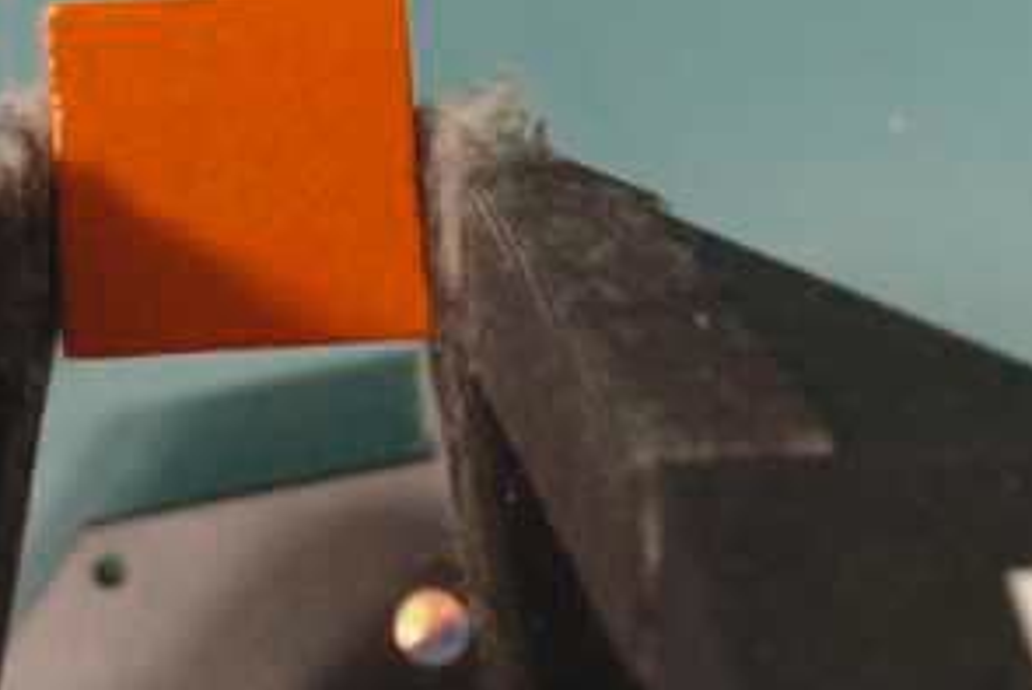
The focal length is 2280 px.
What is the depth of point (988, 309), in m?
0.34
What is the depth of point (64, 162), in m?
0.16
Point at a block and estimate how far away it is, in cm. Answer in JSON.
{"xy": [239, 180], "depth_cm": 15.6}
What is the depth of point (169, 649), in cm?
33.9
